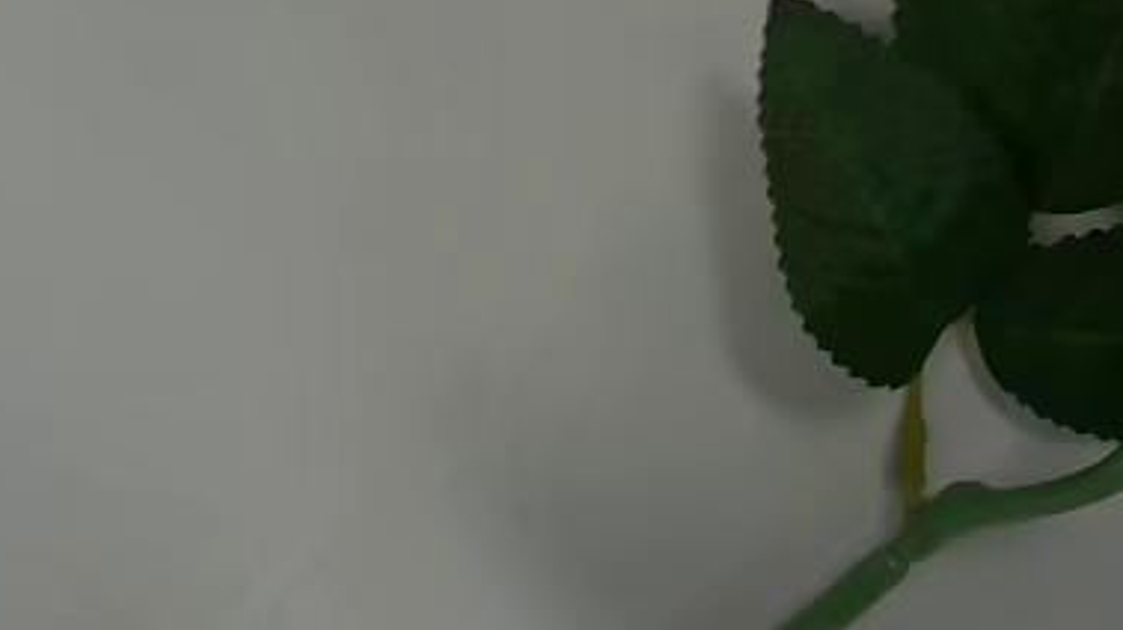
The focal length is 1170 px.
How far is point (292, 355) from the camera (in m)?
0.177
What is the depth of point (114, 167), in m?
0.180
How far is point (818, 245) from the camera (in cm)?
15.2
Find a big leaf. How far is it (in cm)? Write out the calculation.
Position in the image: (886, 206)
Opposite edges: (760, 92), (971, 302)
Apparent size = sqrt((971 - 760)^2 + (302 - 92)^2) = 298 px
Physical size: about 4.0 cm
Depth = focal length * physical size / apparent size = 1170 * 4.0 / 298 = 15.7 cm
